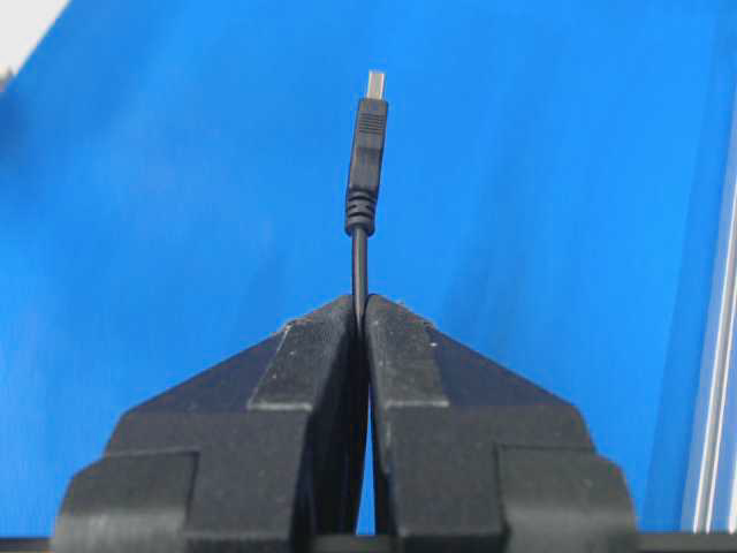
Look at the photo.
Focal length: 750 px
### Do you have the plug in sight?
Yes.

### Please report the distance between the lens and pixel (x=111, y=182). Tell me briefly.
Roughly 0.247 m from the viewpoint.

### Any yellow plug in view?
No.

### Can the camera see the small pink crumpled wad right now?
No.

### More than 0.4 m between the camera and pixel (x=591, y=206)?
No.

